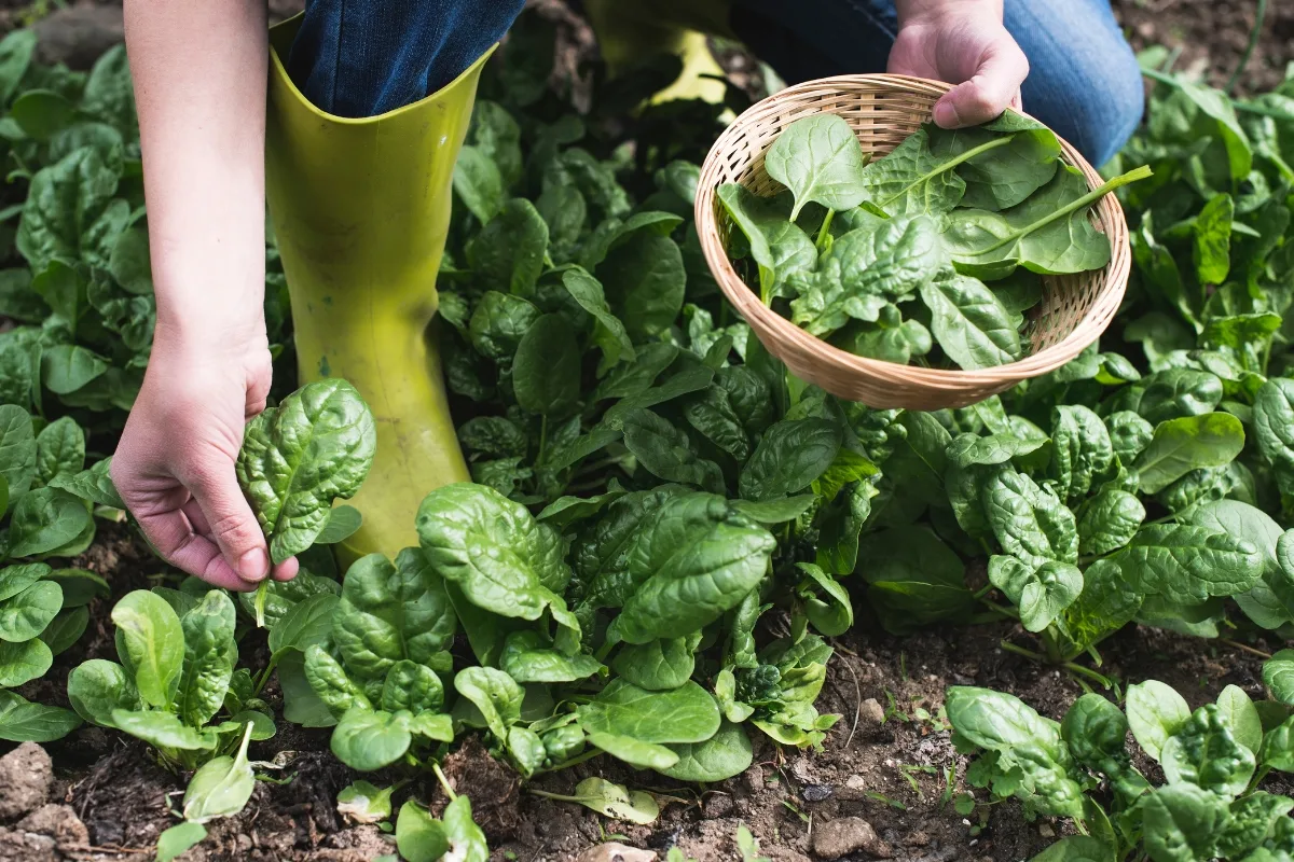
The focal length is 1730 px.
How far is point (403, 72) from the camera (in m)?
1.013
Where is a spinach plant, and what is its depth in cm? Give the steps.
Location: (174, 679)
Endpoints: (114, 622), (266, 738)
Apparent size = √((266 − 114)² + (738 − 622)²) = 191 px
True size ≈ 10.8 cm
Distance from the camera = focal length × true size / apparent size = 1730 × 10.8 / 191 = 97.8 cm
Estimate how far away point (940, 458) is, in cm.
108.9
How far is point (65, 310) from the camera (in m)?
1.223
